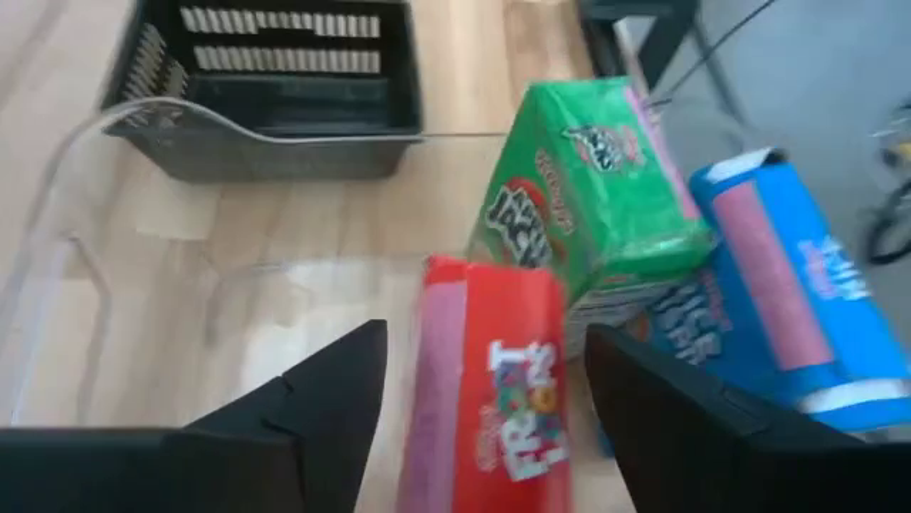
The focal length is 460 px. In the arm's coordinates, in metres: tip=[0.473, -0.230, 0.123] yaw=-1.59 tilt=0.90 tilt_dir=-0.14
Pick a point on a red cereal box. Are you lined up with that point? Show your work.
Red cereal box: pixel (488, 443)
Where the gripper would land if lowered straight down: (497, 338)
Gap right in the picture ≈ -0.004 m
Gap up in the picture ≈ -0.023 m
Picture right, in the arm's axes = (cos(yaw), sin(yaw)) = (cos(-1.59), sin(-1.59)) = (-0.019, -1.000)
Picture up, in the arm's axes = (-sin(yaw), cos(yaw)) = (1.000, -0.019)
Move = gap right × picture right + gap up × picture up = -0.004 × (-0.019, -1.000) + (-0.023) × (1.000, -0.019) = (-0.023, 0.004) m
New position = tip + move = (0.473, -0.230) + (-0.023, 0.004) = (0.450, -0.226) m
Length of the move = √((-0.023)² + 0.004²) = 0.023 m
Lined up (within 0.02 m)? 0.023 ≥ 0.02, so no
